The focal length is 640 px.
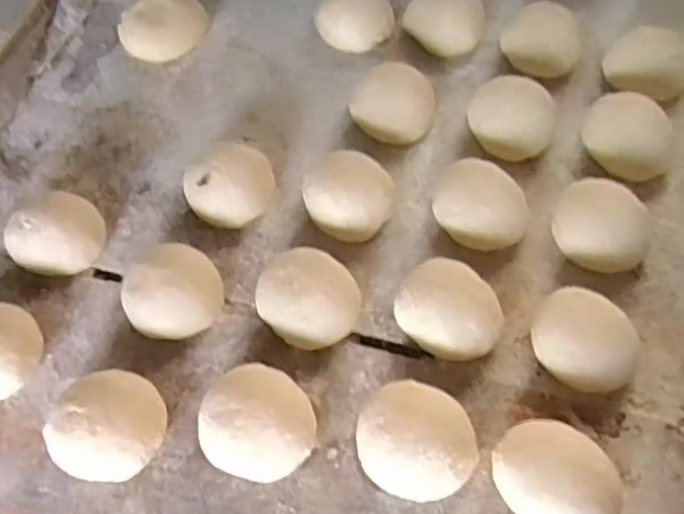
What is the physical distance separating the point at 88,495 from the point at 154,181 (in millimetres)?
226

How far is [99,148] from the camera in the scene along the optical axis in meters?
0.509

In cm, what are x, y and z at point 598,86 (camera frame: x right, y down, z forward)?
(20.4, -13.6, 51.3)

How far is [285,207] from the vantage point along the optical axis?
474mm

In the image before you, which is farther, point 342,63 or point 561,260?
point 342,63

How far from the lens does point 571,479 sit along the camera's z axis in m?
0.347

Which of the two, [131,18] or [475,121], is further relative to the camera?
[131,18]

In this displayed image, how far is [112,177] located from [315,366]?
222mm

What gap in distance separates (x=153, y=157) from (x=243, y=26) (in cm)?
15.2

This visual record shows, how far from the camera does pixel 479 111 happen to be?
18.88 inches

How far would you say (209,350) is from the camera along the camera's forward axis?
0.422 meters

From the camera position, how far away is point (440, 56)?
0.529 meters

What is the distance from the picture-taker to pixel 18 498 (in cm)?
38.6

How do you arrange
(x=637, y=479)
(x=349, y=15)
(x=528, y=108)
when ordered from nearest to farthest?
(x=637, y=479) → (x=528, y=108) → (x=349, y=15)

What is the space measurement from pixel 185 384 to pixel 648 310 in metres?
0.306

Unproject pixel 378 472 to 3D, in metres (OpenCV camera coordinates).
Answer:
(0.020, 0.121, 0.362)

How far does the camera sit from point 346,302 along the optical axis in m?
0.411

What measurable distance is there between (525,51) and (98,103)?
1.149 ft

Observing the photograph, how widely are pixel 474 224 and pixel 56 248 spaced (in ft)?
0.932

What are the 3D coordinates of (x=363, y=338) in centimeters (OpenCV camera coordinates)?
(1.4, 5.4, 42.9)

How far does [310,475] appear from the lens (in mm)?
380

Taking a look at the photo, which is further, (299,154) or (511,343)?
(299,154)

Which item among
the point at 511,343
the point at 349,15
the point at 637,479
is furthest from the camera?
the point at 349,15
